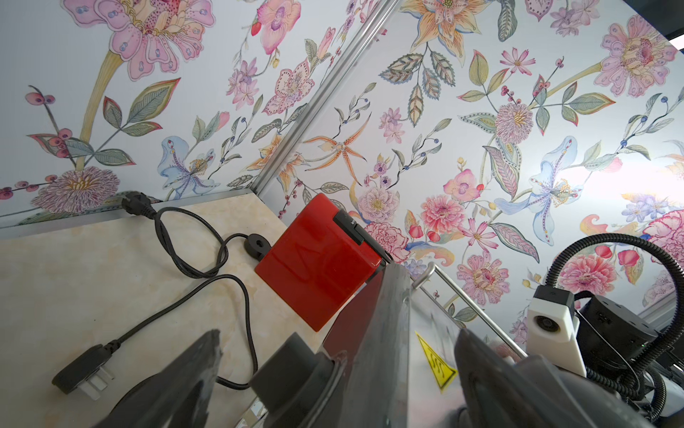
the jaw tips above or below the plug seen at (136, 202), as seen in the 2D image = below
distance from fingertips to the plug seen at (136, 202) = 435mm
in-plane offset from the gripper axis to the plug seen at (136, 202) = 322mm left, then 77mm down
